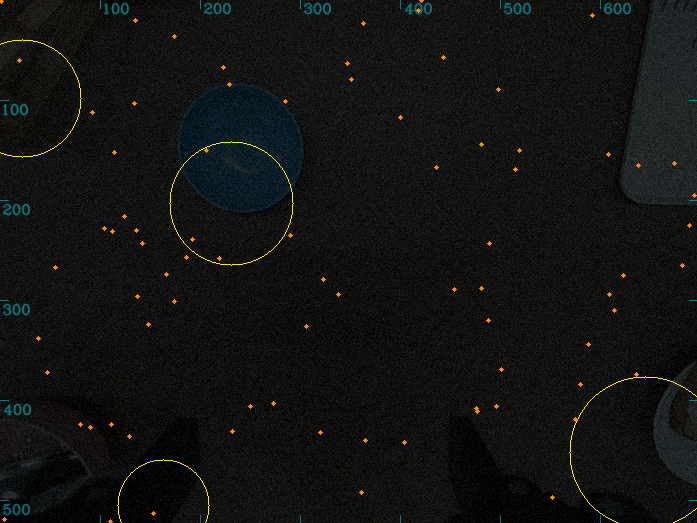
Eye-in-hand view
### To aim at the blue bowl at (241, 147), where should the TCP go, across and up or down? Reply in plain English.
12.0 centimeters left and 17.2 centimeters up, roughly.

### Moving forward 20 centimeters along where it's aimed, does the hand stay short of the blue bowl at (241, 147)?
yes

